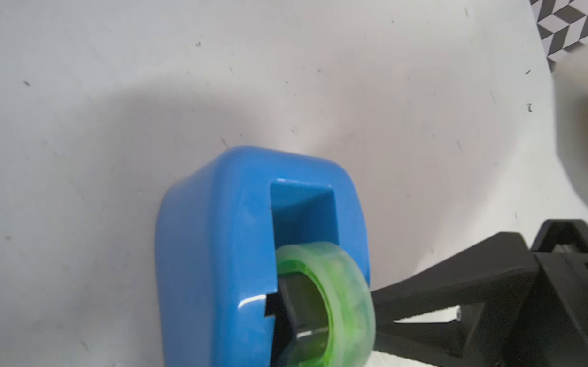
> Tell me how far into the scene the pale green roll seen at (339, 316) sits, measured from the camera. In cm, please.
8.3 centimetres.
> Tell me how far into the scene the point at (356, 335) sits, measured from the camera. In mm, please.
83 millimetres.
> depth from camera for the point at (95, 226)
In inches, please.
3.9 inches.
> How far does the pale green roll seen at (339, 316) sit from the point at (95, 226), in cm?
7.9 centimetres.
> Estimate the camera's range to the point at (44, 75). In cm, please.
10.1 centimetres.
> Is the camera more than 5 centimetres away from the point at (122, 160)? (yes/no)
Yes.
